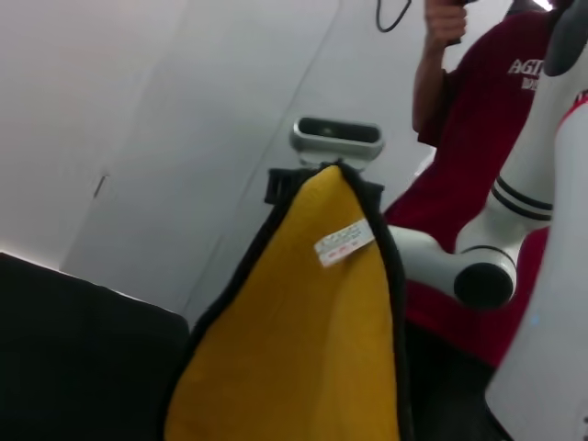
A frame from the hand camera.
Estimate depth: pixel (154, 134). Answer in a sentence. The depth is 116 centimeters.
Need depth of pixel (246, 76) from the camera. Tell me briefly. Maybe 120 centimeters.
Calculate the distance from pixel (197, 170) to pixel (234, 69). Tell me briefly. approx 23 centimeters
What distance separates pixel (236, 90) from the camera? Answer in a sentence. It's roughly 120 centimeters from the lens.
Range to pixel (76, 17)? Tell me briefly. Somewhere near 73 centimeters.
